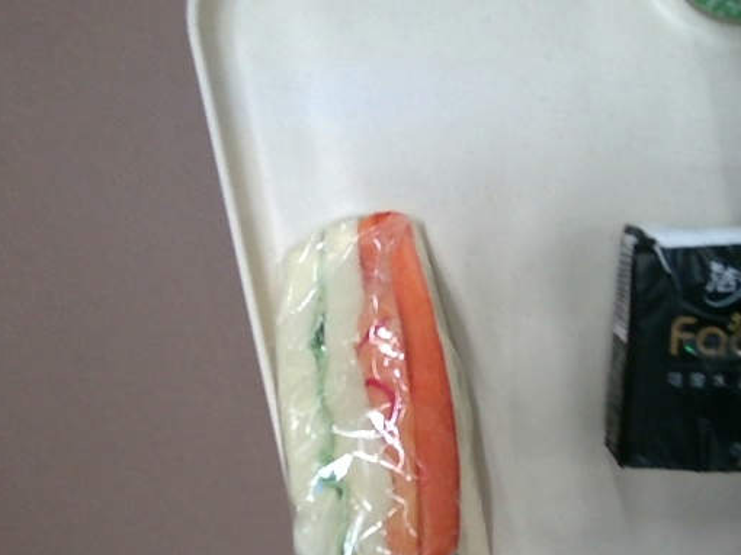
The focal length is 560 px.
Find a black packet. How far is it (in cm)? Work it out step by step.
Location: (717, 305)
Endpoints: (707, 469), (728, 229)
Size in the image = √((728 - 707)² + (469 - 229)²) = 241 px
Real size ≈ 7.1 cm
Distance from the camera = focal length × real size / size in the image = 560 × 7.1 / 241 = 16.5 cm
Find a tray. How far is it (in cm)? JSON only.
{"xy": [529, 127], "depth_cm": 17.9}
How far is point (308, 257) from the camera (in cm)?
17.3
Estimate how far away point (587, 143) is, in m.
0.178
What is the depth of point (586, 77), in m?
0.175
